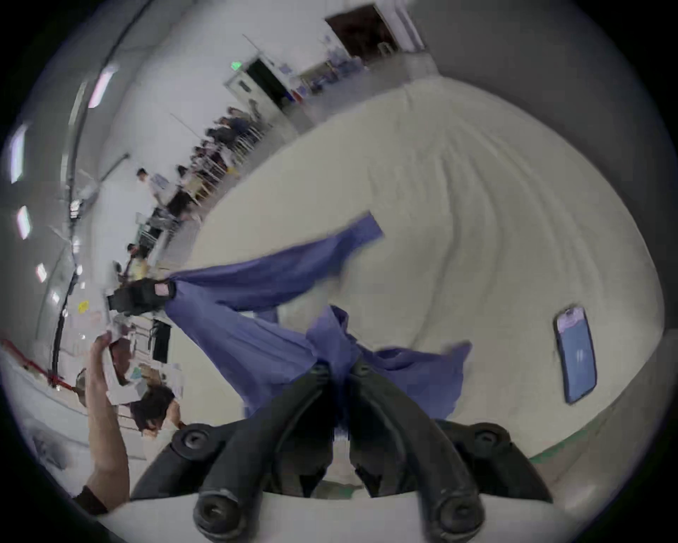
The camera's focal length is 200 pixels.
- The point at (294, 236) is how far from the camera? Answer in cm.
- It's roughly 60.2 centimetres from the lens.
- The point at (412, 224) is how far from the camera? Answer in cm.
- It's roughly 41.0 centimetres from the lens.
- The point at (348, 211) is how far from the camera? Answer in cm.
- It's roughly 52.5 centimetres from the lens.
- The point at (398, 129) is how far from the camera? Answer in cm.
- It's roughly 58.6 centimetres from the lens.
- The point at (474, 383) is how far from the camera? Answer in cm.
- It's roughly 23.9 centimetres from the lens.
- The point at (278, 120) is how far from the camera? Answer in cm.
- It's roughly 435.7 centimetres from the lens.
